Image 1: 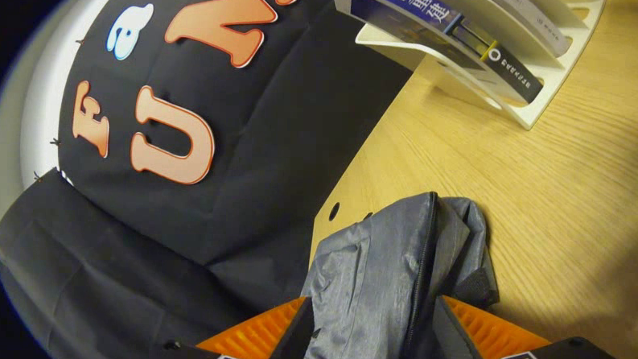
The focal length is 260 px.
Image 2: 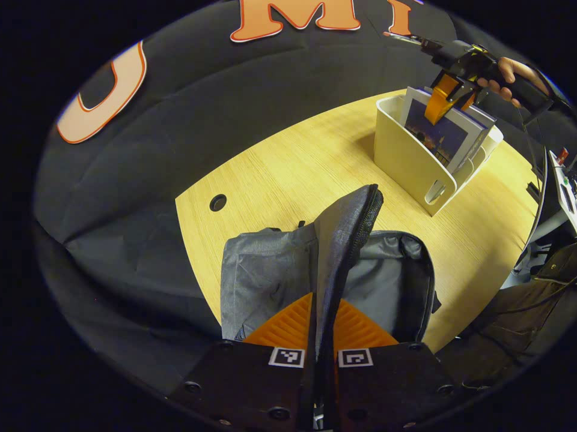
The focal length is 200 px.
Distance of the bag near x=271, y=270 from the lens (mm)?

about 350 mm

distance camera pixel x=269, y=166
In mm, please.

about 506 mm

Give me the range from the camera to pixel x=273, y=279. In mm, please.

about 341 mm

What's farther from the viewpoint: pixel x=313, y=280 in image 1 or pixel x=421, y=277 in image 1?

pixel x=313, y=280 in image 1

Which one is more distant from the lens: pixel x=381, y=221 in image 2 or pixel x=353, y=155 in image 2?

pixel x=353, y=155 in image 2

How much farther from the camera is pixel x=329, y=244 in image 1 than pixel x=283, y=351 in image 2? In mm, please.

411 mm

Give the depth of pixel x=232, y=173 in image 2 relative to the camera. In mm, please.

about 532 mm

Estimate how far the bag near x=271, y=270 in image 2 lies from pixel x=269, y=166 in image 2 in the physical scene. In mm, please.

about 311 mm

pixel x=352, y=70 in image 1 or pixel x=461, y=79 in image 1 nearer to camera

pixel x=461, y=79 in image 1

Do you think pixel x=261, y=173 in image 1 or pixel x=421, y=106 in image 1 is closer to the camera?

pixel x=421, y=106 in image 1

